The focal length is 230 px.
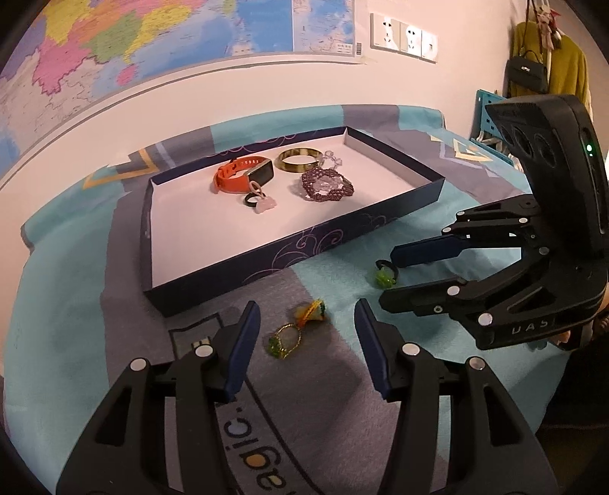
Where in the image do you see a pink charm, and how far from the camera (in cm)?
(262, 203), 21.8 cm

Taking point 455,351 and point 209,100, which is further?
point 209,100

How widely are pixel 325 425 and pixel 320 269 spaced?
11.0 centimetres

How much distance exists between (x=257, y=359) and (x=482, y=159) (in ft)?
1.682

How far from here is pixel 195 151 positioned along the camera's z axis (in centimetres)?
32.1

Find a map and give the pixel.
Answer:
[113, 45]

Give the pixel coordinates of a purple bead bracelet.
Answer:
(327,185)

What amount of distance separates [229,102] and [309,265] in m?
0.313

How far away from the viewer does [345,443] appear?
89 mm

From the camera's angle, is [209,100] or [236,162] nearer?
[236,162]

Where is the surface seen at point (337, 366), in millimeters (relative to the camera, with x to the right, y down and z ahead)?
(18, 70, 123)

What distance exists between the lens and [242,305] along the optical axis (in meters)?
0.152

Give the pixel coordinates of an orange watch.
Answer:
[243, 175]

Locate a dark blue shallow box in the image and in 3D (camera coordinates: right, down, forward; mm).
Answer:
(266, 262), at (-28, 11, 159)

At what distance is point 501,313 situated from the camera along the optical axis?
7.2 cm

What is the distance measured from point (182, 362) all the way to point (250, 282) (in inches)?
3.92

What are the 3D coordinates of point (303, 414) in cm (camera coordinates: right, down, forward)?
(-0.2, 9.1, 10.2)

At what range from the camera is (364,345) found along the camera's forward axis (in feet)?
0.318

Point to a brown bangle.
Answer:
(297, 160)

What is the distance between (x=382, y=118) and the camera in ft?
1.486

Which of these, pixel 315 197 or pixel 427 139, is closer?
pixel 315 197

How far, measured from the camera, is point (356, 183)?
26.1cm

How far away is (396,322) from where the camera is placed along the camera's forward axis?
141 mm
